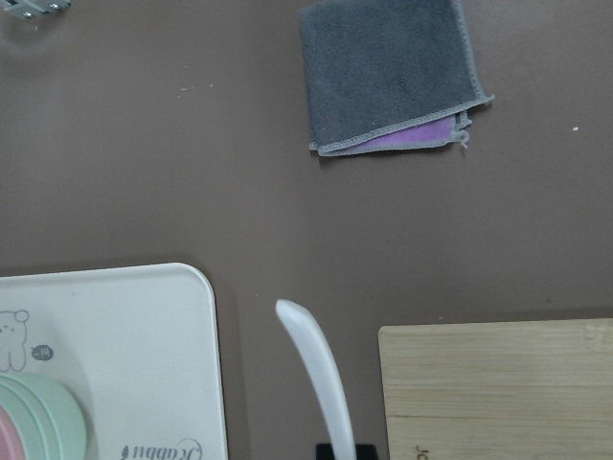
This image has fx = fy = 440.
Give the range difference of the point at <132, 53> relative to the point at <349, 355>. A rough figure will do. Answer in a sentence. The camera's distance to the point at <132, 53> is greater than its distance to the point at <349, 355> by 6 cm.
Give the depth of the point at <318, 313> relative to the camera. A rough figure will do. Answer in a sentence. The point at <318, 313> lies at roughly 35 cm from the camera.
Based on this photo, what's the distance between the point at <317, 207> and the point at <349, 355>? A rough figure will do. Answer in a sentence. The 3D distance between the point at <317, 207> and the point at <349, 355> comes to 12 cm.
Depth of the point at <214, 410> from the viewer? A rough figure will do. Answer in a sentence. The camera sees the point at <214, 410> at a depth of 37 cm.
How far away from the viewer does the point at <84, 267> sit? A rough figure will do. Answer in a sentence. The distance from the camera to the point at <84, 267> comes out to 41 cm.
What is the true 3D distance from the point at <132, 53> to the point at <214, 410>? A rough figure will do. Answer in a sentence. The actual distance between the point at <132, 53> and the point at <214, 410> is close to 32 cm.
